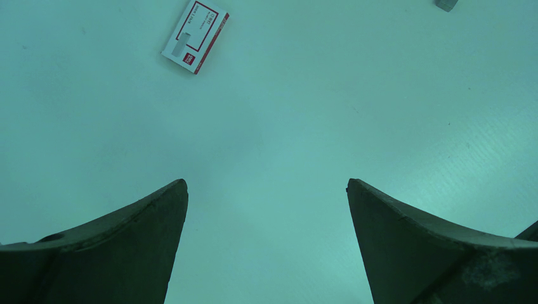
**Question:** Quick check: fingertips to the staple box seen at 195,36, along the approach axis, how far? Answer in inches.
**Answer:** 7.1 inches

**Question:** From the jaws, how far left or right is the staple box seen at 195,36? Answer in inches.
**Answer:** left by 2.8 inches

